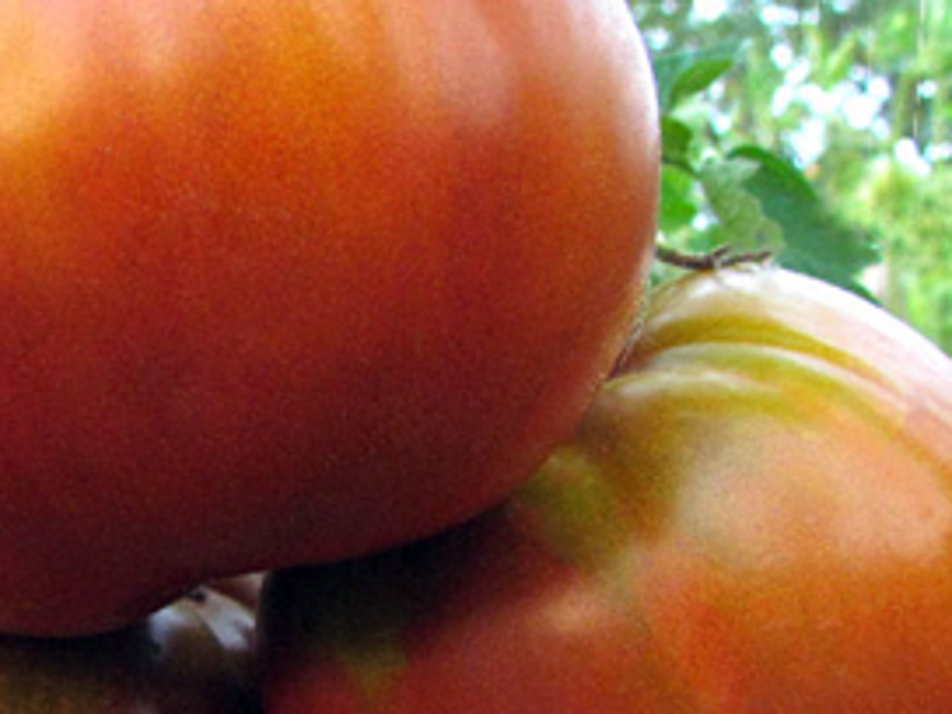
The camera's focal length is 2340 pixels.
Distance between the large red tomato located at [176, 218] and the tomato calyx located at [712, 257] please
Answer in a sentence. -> The distance from the large red tomato located at [176, 218] to the tomato calyx located at [712, 257] is 115 mm.
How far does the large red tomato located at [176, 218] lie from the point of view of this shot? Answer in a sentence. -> Looking through the camera, the large red tomato located at [176, 218] is about 205 mm away.
